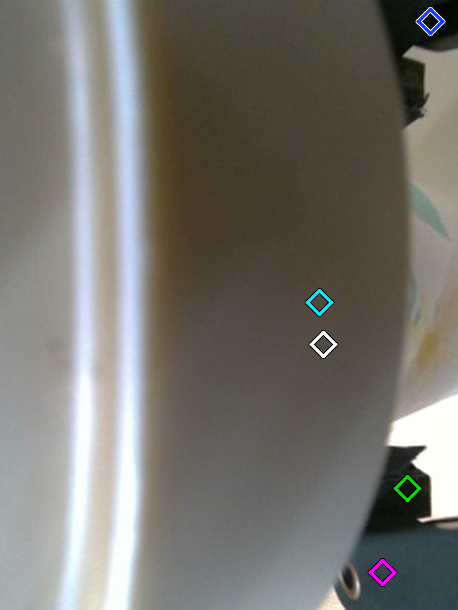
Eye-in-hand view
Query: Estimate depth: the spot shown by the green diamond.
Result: Approx. 2.9 in
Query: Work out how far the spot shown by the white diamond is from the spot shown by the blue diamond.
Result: Approx. 2.2 in
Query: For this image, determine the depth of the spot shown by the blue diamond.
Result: Approx. 2.7 in
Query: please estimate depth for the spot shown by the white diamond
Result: Approx. 2.2 in
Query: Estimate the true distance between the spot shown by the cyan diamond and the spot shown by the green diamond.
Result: Approx. 1.7 in
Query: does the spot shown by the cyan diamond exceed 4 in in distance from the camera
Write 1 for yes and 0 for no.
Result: 0
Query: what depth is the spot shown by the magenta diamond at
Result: Approx. 2.4 in
